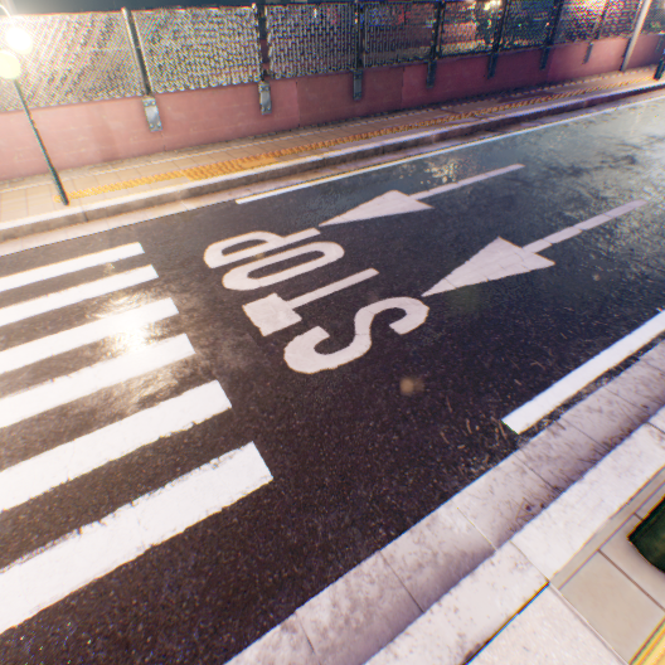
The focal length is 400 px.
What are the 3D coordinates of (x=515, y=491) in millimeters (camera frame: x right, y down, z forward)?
(1146, 991, 2623)

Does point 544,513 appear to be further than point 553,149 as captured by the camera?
No

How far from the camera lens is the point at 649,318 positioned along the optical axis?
12.9 ft

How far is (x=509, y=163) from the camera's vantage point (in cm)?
754

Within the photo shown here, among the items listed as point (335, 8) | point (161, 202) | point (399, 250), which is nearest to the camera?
point (399, 250)

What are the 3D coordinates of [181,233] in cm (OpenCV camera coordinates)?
(-211, -139, 551)

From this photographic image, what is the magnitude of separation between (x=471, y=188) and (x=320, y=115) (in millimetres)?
4410

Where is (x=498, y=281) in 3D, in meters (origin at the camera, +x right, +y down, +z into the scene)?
(1.82, -0.57, 4.47)

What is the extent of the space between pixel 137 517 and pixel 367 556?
1.41 meters

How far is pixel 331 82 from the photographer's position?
8.74 metres

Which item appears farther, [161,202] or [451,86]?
[451,86]

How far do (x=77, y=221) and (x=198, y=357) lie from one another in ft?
12.2

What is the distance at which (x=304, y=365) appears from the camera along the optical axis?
11.5ft

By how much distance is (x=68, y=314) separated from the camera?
13.5ft

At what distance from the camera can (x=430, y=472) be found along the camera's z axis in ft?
8.99

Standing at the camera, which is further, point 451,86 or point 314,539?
point 451,86

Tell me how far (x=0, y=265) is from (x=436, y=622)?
234 inches

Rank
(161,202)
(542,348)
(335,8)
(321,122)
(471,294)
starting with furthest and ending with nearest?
1. (321,122)
2. (335,8)
3. (161,202)
4. (471,294)
5. (542,348)

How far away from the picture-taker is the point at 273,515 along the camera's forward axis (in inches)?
99.7

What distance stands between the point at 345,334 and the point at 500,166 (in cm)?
559

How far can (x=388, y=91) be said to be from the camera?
9651mm

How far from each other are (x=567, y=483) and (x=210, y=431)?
2.42 metres

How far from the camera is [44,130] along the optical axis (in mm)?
6490
